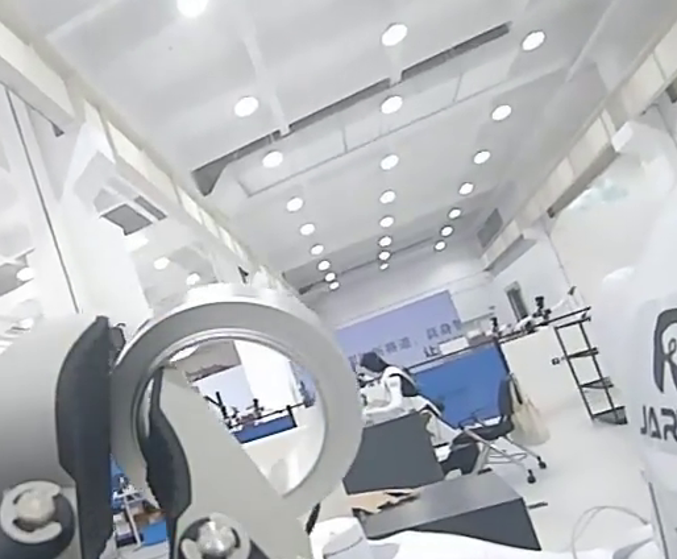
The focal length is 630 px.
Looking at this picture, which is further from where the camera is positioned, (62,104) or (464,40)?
(464,40)

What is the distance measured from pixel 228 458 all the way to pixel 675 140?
874.2cm

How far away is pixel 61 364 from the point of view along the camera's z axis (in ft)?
0.313

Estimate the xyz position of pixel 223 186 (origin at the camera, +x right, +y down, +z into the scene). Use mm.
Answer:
(-1384, -1166, 8037)

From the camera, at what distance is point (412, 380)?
597.8 cm

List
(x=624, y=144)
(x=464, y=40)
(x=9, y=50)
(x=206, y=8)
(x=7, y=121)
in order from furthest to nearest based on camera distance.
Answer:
(x=624, y=144) → (x=464, y=40) → (x=206, y=8) → (x=7, y=121) → (x=9, y=50)

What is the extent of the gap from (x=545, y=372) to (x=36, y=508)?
7.290 meters

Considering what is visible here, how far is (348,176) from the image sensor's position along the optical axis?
27.575ft

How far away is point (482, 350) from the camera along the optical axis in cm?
625.2

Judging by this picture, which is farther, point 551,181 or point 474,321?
point 551,181

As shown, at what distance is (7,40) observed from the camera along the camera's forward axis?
410.0cm

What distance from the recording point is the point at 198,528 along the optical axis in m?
0.081

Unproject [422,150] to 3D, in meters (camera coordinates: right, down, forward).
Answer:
(0.919, -1.482, 8.396)

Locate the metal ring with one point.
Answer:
(224, 315)

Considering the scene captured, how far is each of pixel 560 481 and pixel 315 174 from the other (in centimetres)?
484.9

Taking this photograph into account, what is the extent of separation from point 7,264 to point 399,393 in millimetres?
4557

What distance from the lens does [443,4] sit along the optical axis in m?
6.601

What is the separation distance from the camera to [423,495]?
58.18 inches
